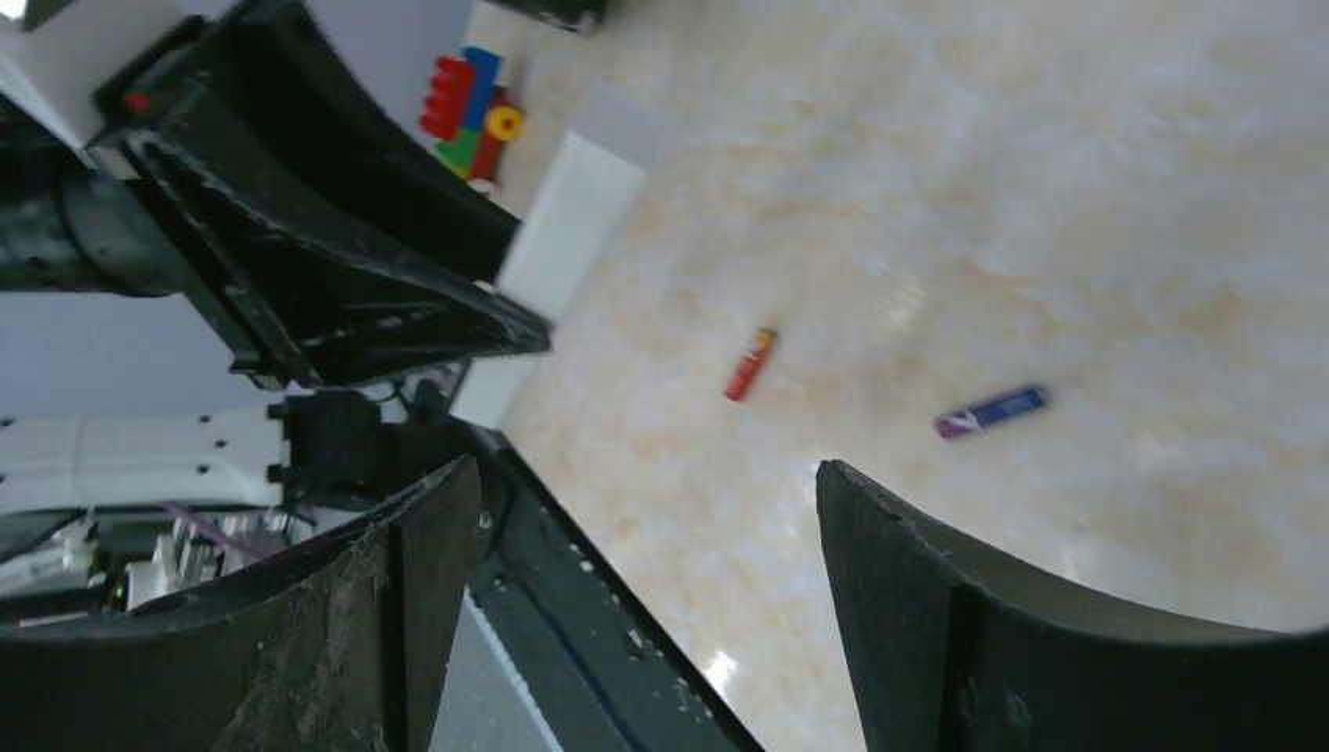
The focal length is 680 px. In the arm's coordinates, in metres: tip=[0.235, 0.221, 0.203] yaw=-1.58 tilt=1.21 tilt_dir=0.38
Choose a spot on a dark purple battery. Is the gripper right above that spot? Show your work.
Dark purple battery: at (1022, 400)
Spot straight below the gripper: (981, 488)
Error right in the image: about 0.023 m
Error up in the image: about 0.035 m
Image right, in the arm's axes = (cos(yaw), sin(yaw)) = (cos(-1.58), sin(-1.58)) = (-0.009, -1.000)
Image up, in the arm's axes = (-sin(yaw), cos(yaw)) = (1.000, -0.009)
Move = error right * image right + error up * image up = 0.023 * (-0.009, -1.000) + 0.035 * (1.000, -0.009) = (0.035, -0.023) m
Target = tip + move = (0.235, 0.221) + (0.035, -0.023) = (0.270, 0.198) m
Distance to move = sqrt(0.035^2 + (-0.023)^2) = 0.042 m
Lined up (within 0.02 m)? 0.042 >= 0.02, so no
